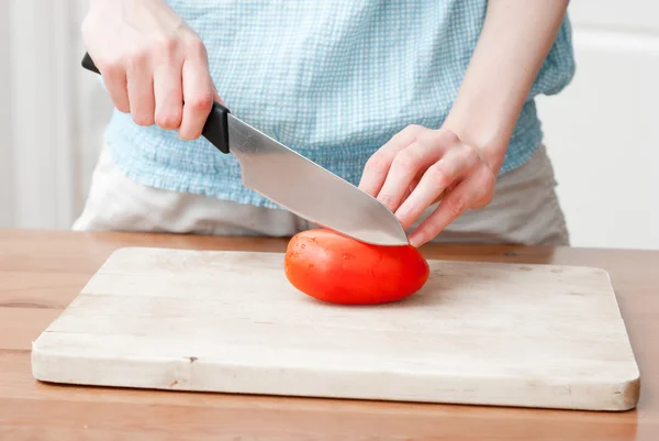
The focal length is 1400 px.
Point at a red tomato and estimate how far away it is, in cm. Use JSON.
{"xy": [353, 268], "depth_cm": 90.8}
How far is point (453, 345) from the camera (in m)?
0.854
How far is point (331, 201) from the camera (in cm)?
94.0
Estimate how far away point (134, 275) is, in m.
0.962
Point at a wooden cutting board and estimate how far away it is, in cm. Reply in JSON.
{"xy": [344, 344], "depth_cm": 85.3}
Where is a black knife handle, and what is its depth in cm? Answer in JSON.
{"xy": [211, 123], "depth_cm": 95.1}
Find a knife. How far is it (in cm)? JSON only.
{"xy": [298, 180], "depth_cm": 95.0}
